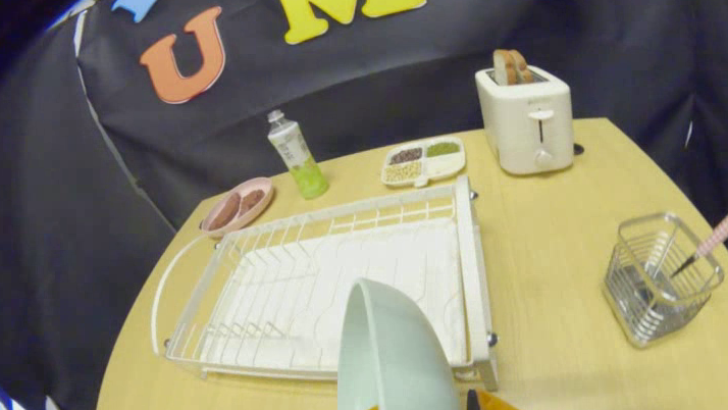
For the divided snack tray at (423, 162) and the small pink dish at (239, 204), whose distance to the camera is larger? the small pink dish
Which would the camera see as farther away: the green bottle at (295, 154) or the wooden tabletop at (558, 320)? the green bottle
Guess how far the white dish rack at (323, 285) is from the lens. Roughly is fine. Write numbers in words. four hundred thirty-six millimetres
